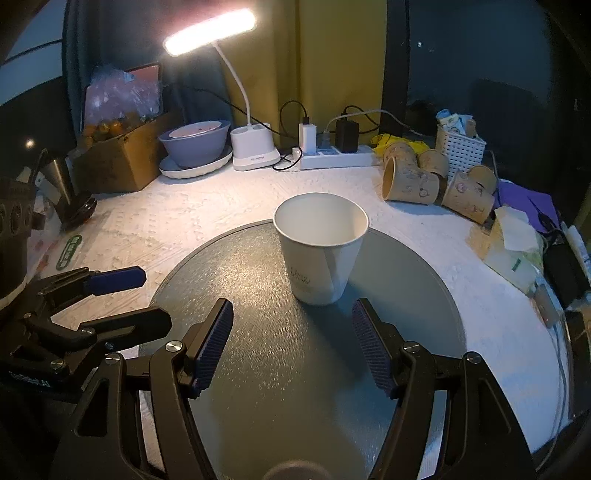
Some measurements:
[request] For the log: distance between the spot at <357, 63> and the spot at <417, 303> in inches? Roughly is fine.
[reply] 18 in
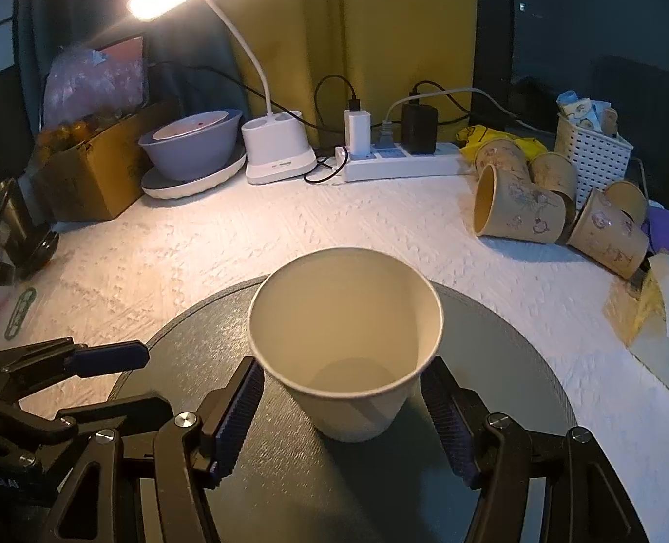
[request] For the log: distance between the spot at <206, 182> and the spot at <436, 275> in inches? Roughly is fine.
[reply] 12 in
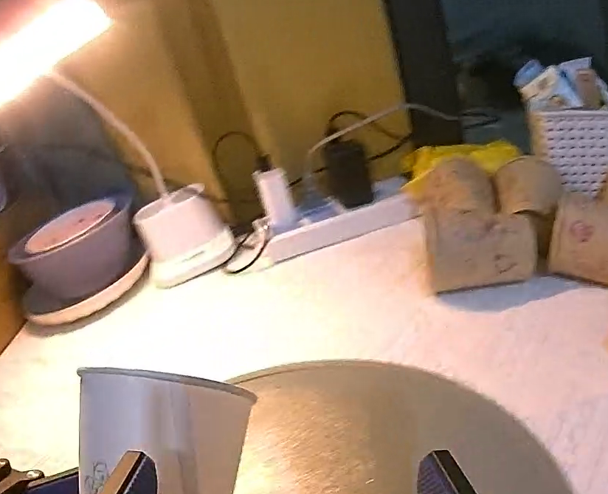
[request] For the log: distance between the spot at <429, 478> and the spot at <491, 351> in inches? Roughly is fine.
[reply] 8 in
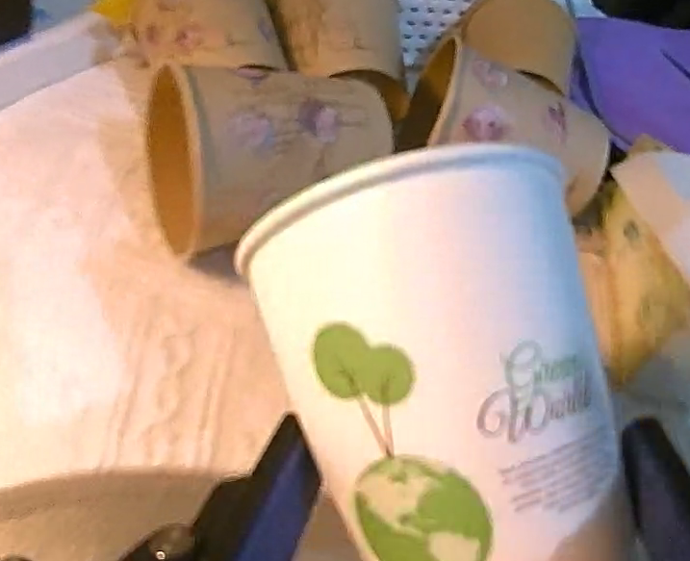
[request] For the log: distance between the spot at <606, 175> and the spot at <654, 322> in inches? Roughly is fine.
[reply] 4 in
